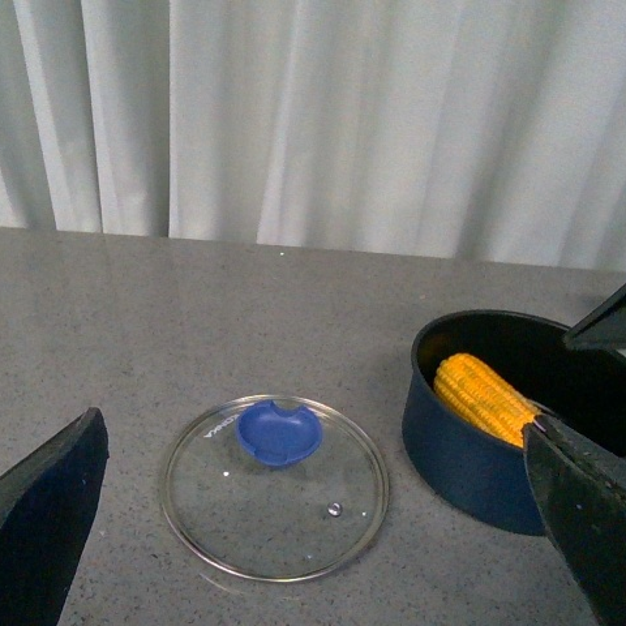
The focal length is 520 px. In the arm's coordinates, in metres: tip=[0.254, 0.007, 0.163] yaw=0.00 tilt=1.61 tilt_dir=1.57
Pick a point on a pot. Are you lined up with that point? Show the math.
Pot: at (472, 457)
Spot straight below the gripper: below the image
Error right in the image ≈ 0.135 m
Error up in the image ≈ 0.178 m
Image right, in the arm's axes = (cos(yaw), sin(yaw)) = (cos(0.00), sin(0.00)) = (1.000, 0.000)
Image up, in the arm's axes = (-sin(yaw), cos(yaw)) = (0.000, 1.000)
Move = error right · image right + error up · image up = 0.135 · (1.000, 0.000) + 0.178 · (0.000, 1.000) = (0.135, 0.178) m
Goal = tip + move = (0.254, 0.007) + (0.135, 0.178) = (0.389, 0.185) m
Length of the move = √(0.135² + 0.178²) = 0.223 m
Lined up (within 0.02 m)? 0.223 ≥ 0.02, so no
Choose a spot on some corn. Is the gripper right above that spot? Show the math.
Corn: at (487, 398)
Spot straight below the gripper: below the image
Error right in the image ≈ 0.166 m
Error up in the image ≈ 0.237 m
Image right, in the arm's axes = (cos(yaw), sin(yaw)) = (cos(0.00), sin(0.00)) = (1.000, 0.000)
Image up, in the arm's axes = (-sin(yaw), cos(yaw)) = (0.000, 1.000)
Move = error right · image right + error up · image up = 0.166 · (1.000, 0.000) + 0.237 · (0.000, 1.000) = (0.166, 0.237) m
Goal = tip + move = (0.254, 0.007) + (0.166, 0.237) = (0.420, 0.244) m
Length of the move = √(0.166² + 0.237²) = 0.289 m
Lined up (within 0.02 m)? 0.289 ≥ 0.02, so no
